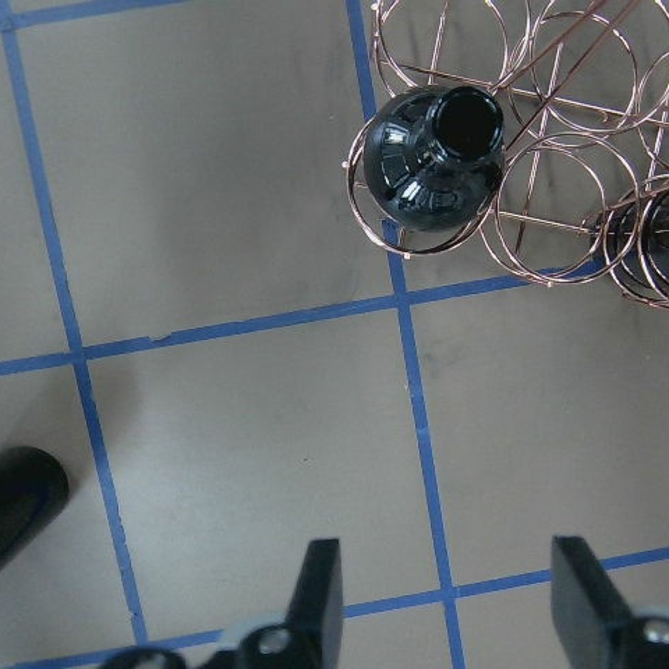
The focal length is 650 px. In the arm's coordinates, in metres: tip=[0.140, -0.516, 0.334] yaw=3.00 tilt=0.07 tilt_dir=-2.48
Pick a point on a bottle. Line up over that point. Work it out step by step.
Bottle: at (432, 147)
Spot straight below the gripper: (393, 384)
Gap right in the image ≈ 0.006 m
Gap up in the image ≈ 0.120 m
Image right, in the arm's axes = (cos(yaw), sin(yaw)) = (cos(3.00), sin(3.00)) = (-0.990, 0.141)
Image up, in the arm's axes = (-sin(yaw), cos(yaw)) = (-0.141, -0.990)
Move = gap right × image right + gap up × image up = 0.006 × (-0.990, 0.141) + 0.120 × (-0.141, -0.990) = (-0.023, -0.118) m
Goal = tip + move = (0.140, -0.516) + (-0.023, -0.118) = (0.117, -0.634) m
Length of the move = √((-0.023)² + (-0.118)²) = 0.120 m
Lined up to begin with (within 0.02 m)? 0.120 ≥ 0.02, so no
